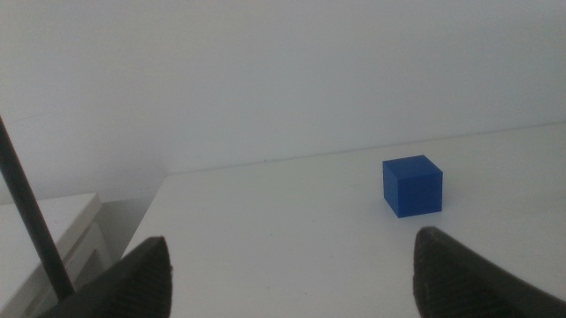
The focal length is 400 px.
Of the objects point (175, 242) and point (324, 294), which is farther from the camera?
point (175, 242)

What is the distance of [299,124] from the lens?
60.8 centimetres

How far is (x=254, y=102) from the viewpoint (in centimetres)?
59.2

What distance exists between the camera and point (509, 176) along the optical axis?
1.625 ft

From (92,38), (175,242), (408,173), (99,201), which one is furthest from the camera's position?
(99,201)

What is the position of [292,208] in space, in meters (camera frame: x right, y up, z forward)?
(0.012, -0.062, 0.491)

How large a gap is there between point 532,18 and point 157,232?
0.584 meters

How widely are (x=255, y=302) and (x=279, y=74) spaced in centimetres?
33.6

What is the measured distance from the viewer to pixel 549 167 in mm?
503

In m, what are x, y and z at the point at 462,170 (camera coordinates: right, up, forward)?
(0.236, -0.015, 0.525)

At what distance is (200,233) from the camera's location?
46.6cm

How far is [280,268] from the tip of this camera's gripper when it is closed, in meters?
0.280

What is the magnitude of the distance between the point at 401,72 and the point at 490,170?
0.181 metres

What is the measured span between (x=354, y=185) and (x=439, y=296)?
0.426m

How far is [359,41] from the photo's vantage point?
0.565 metres

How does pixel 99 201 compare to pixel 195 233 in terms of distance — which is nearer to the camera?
pixel 195 233

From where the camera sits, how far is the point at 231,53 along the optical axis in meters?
0.564

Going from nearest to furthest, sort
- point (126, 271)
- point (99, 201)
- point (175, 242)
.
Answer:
point (126, 271) → point (175, 242) → point (99, 201)

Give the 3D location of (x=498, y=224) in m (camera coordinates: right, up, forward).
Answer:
(0.218, -0.067, 0.408)

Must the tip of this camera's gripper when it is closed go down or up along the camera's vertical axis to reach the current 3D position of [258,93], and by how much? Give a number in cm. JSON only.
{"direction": "up", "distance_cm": 12.8}

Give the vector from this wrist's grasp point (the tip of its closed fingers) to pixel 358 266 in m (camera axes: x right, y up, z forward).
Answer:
(0.068, -0.070, 0.258)

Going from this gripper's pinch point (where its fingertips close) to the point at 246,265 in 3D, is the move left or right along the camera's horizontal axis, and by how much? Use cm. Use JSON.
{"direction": "left", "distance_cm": 4.0}

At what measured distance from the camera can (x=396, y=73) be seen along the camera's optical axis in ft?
1.919

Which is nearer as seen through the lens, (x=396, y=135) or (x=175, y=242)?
(x=175, y=242)

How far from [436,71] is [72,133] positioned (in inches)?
21.44

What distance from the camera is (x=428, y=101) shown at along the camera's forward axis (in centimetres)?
60.3

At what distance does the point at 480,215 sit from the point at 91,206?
49.9 centimetres
